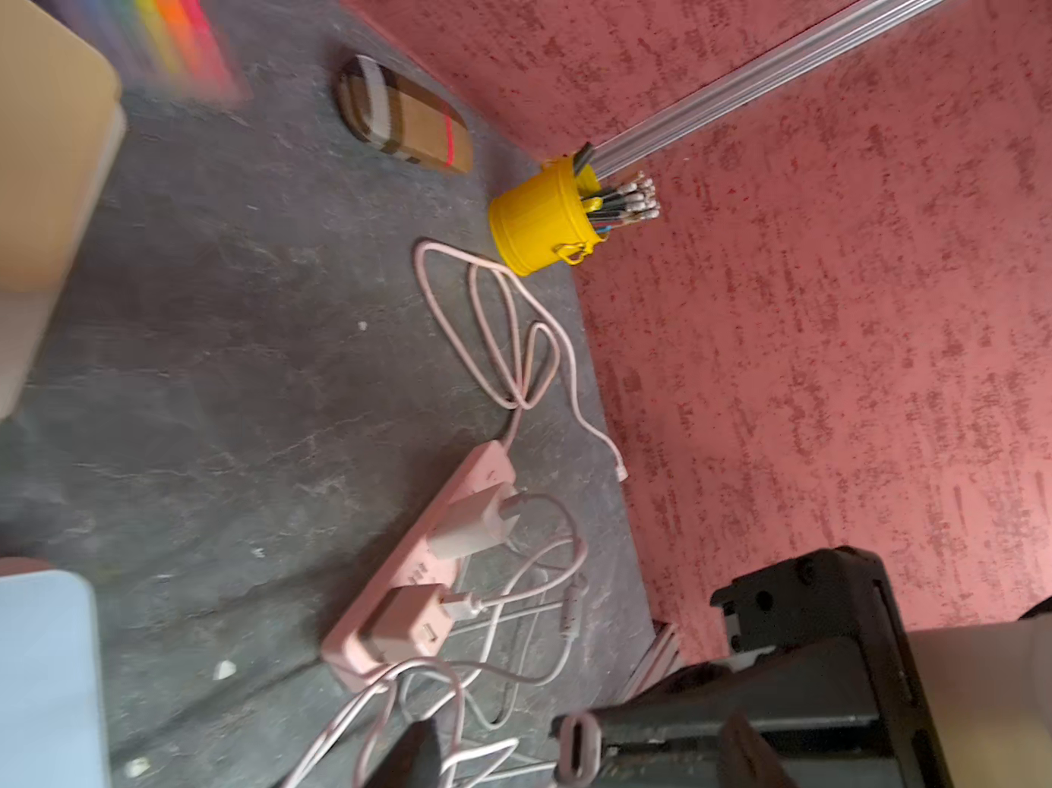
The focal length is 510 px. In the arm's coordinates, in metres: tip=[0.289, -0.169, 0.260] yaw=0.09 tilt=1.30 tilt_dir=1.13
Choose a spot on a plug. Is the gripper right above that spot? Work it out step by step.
Plug: at (576, 747)
Spot straight below the gripper: (63, 750)
Error right in the image ~ 0.022 m
Error up in the image ~ -0.001 m
Image right, in the arm's axes = (cos(yaw), sin(yaw)) = (cos(0.09), sin(0.09)) = (0.996, 0.090)
Image up, in the arm's axes = (-sin(yaw), cos(yaw)) = (-0.090, 0.996)
Move = error right * image right + error up * image up = 0.022 * (0.996, 0.090) + (-0.001) * (-0.090, 0.996) = (0.022, 0.001) m
Target = tip + move = (0.289, -0.169) + (0.022, 0.001) = (0.311, -0.168) m
Length of the move = sqrt(0.022**2 + 0.001**2) = 0.022 m
Lined up (within 0.02 m)? 0.022 >= 0.02, so no
